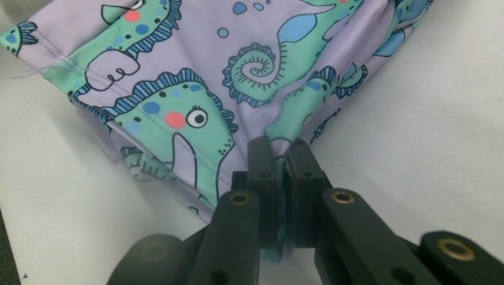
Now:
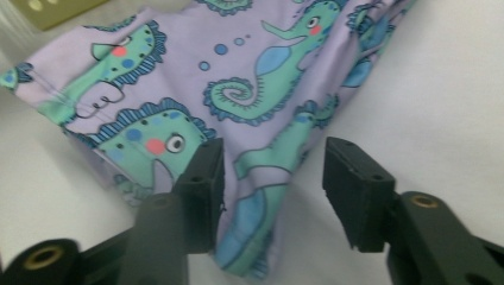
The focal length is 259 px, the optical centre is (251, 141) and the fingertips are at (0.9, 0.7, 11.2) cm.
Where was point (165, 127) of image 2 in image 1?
[186, 100]
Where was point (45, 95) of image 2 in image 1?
[52, 60]
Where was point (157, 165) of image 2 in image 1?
[178, 140]
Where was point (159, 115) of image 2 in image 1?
[179, 87]
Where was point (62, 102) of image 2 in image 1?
[70, 69]
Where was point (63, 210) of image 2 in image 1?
[70, 182]
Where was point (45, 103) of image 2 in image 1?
[52, 69]
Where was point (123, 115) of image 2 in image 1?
[139, 88]
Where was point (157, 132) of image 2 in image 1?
[177, 105]
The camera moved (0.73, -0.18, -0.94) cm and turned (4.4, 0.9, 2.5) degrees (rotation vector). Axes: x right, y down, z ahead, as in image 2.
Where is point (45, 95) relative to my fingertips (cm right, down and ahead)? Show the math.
Match in image 1: (52, 60)
Lens distortion: small
With the camera's turn undone = (52, 60) rotated by (-4.4, -0.9, -2.5) degrees = (47, 89)
Disparity in y = 89 − 95 = -6 px, too small to triangulate
Depth ≈ 13.0 cm
Right of the camera = (x − centre x) × depth / focal length = (45 − 251) × 13.0 / 259 = -10.3 cm
Down from the camera = (y − centre y) × depth / focal length = (95 − 141) × 13.0 / 259 = -2.3 cm
From the fingertips = (right, down, depth) − fingertips = (-10.3, -2.3, 13.0) − (0.9, 0.7, 11.2) = (-11.2, -3.0, 1.8) cm
Between the fingers? no
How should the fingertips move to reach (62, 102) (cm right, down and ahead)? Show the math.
Match in image 1: (70, 69)
Lens distortion: small
With the camera's turn undone = (70, 69) rotated by (-4.4, -0.9, -2.5) degrees = (65, 97)
Disparity in y = 97 − 102 = -5 px, too small to triangulate
Depth ≈ 13.0 cm
Right of the camera = (x − centre x) × depth / focal length = (62 − 251) × 13.0 / 259 = -9.5 cm
Down from the camera = (y − centre y) × depth / focal length = (102 − 141) × 13.0 / 259 = -2.0 cm
From the fingertips = (right, down, depth) − fingertips = (-9.5, -2.0, 13.0) − (0.9, 0.7, 11.2) = (-10.4, -2.7, 1.8) cm
Between the fingers? no
